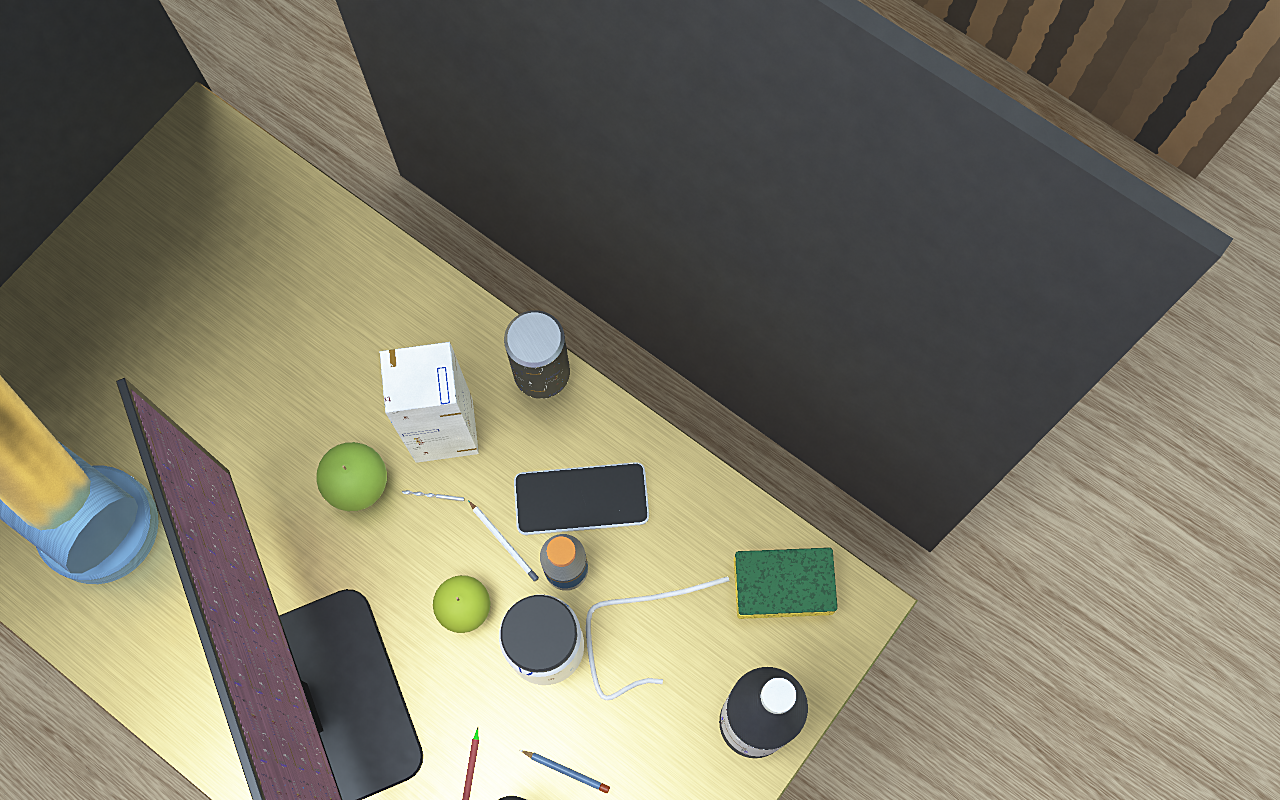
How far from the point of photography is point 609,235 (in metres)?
2.029

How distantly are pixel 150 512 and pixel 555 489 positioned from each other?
1.477 ft

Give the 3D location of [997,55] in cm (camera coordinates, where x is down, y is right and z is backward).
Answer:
(-61.9, 64.3, -254.9)

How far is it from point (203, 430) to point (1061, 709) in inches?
53.83

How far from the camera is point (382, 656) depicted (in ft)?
5.081

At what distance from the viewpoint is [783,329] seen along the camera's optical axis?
188.6 centimetres

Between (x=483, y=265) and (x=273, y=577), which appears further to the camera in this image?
(x=483, y=265)

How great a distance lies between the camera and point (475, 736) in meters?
1.526

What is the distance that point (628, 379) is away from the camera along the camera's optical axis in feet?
7.777

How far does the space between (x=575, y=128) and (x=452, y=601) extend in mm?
627

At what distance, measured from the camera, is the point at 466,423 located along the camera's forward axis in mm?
1517

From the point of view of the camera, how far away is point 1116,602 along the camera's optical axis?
2.256 m

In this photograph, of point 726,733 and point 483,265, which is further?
point 483,265

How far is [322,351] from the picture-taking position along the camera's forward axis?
65.52 inches

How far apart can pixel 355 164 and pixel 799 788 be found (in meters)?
1.293

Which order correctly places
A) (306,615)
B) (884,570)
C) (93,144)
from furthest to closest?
1. (884,570)
2. (93,144)
3. (306,615)

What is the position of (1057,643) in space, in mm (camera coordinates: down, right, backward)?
(384, 659, -2237)

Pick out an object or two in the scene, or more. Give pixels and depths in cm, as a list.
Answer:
- can (537, 354): 153.3 cm
- bottle (763, 712): 128.9 cm
